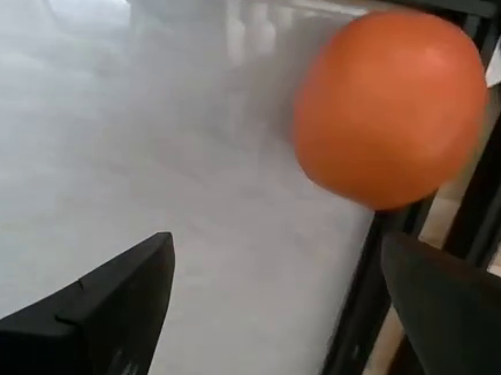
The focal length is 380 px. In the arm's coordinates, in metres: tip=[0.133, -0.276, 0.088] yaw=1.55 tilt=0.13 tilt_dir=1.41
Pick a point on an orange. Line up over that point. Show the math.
Orange: pixel (392, 97)
Spot straight below the gripper: (242, 155)
Gap right in the picture ≈ 0.043 m
Gap up in the picture ≈ 0.039 m
Picture right, in the arm's axes = (cos(yaw), sin(yaw)) = (cos(1.55), sin(1.55)) = (0.021, 1.000)
Picture up, in the arm's axes = (-sin(yaw), cos(yaw)) = (-1.000, 0.021)
Move = gap right × picture right + gap up × picture up = 0.043 × (0.021, 1.000) + 0.039 × (-1.000, 0.021) = (-0.038, 0.044) m
Target = tip + move = (0.133, -0.276) + (-0.038, 0.044) = (0.095, -0.232) m
Distance to move = √((-0.038)² + 0.044²) = 0.058 m
Already lined up (within 0.02 m)? 0.058 ≥ 0.02, so no
